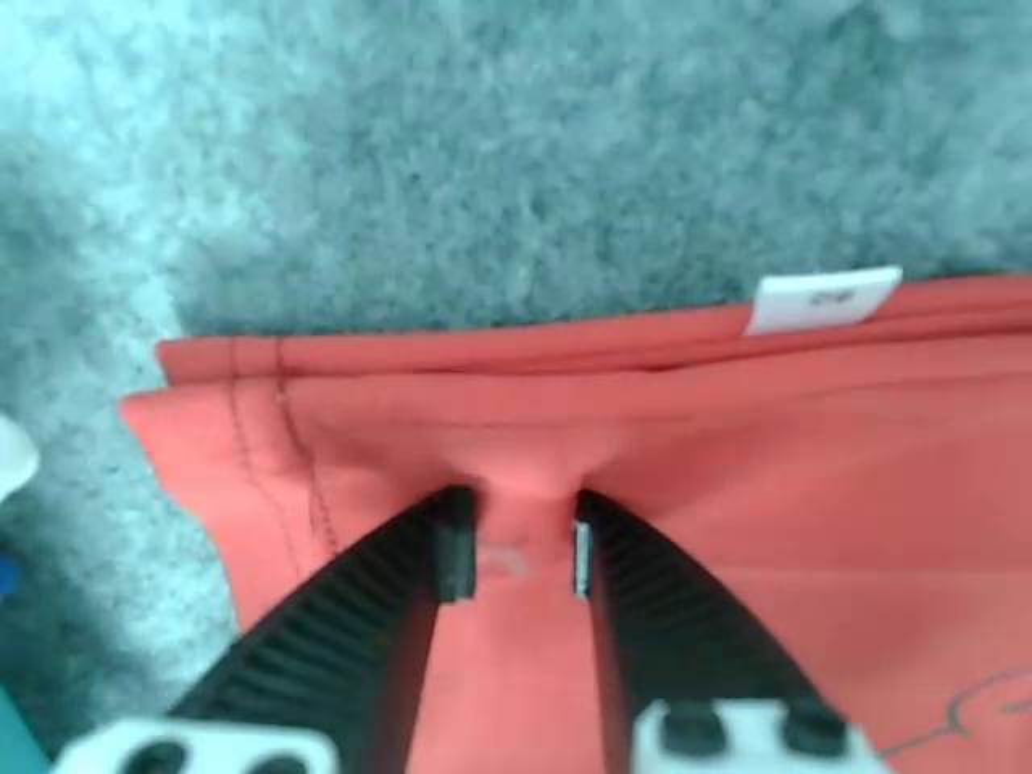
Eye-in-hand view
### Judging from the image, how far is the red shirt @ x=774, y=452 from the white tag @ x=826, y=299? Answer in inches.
1 inch

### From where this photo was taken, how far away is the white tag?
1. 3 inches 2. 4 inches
2.

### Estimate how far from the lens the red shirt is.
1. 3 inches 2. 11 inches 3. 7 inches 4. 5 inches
4.

